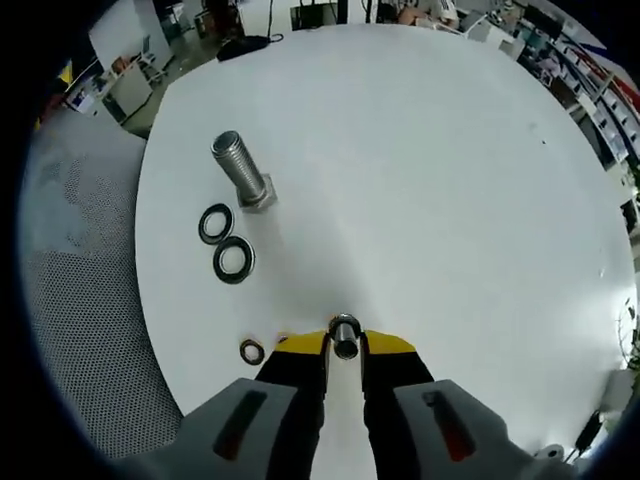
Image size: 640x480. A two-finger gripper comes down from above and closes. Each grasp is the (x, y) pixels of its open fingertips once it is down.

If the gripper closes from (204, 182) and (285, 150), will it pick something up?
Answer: Yes

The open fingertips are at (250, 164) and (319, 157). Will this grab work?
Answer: No

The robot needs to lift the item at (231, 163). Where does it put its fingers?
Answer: [[214, 177], [276, 166]]

